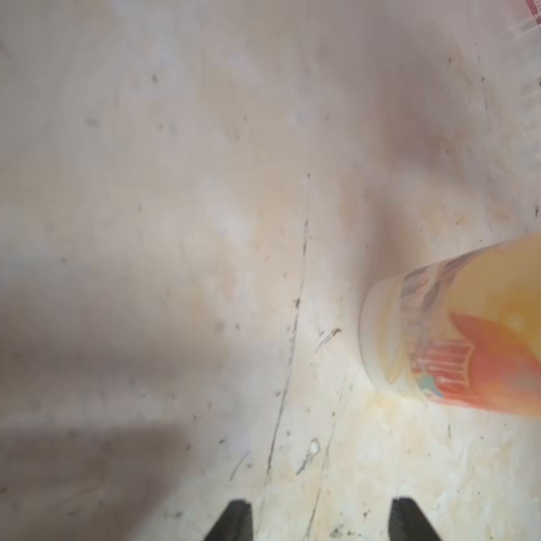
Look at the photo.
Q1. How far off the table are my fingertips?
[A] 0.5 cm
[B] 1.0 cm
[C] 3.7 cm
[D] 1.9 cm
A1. C

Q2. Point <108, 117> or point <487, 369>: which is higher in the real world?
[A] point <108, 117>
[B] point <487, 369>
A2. B

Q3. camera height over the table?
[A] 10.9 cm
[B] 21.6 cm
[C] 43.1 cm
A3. A

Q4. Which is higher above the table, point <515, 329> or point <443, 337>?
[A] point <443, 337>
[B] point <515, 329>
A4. B

